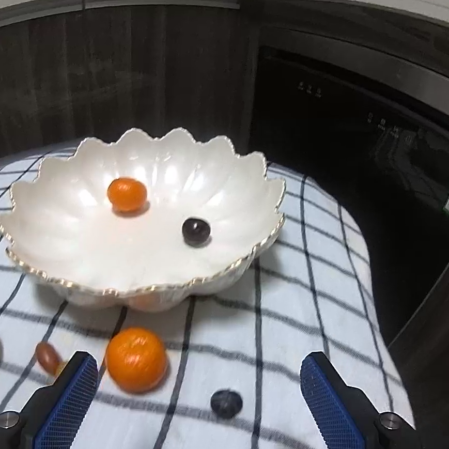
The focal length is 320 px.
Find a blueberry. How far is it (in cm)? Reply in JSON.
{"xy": [226, 401], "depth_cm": 20.2}
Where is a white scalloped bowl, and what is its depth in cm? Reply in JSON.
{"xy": [50, 232], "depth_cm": 32.2}
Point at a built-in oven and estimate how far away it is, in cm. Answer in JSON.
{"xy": [374, 128], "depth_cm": 42.6}
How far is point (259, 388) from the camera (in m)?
0.219
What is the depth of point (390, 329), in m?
0.506
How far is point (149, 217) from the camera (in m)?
0.360
